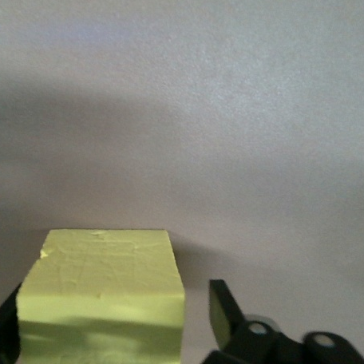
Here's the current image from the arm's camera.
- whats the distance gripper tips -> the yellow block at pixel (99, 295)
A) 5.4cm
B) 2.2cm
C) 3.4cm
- A
